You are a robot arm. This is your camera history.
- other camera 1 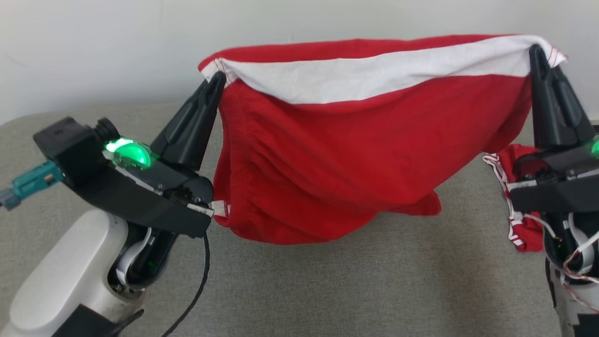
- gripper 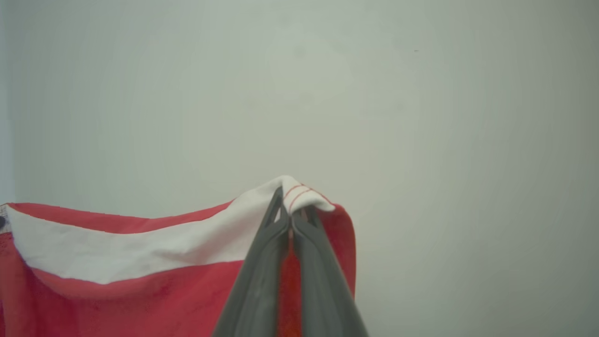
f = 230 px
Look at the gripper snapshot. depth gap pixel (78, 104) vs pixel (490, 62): 11.6 cm
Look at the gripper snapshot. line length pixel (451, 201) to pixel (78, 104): 91.0 cm
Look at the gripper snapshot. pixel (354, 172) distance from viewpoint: 47.7 cm
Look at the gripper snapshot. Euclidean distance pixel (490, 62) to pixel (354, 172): 32.4 cm
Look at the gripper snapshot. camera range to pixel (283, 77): 48.3 cm
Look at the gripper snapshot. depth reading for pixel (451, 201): 50.1 cm
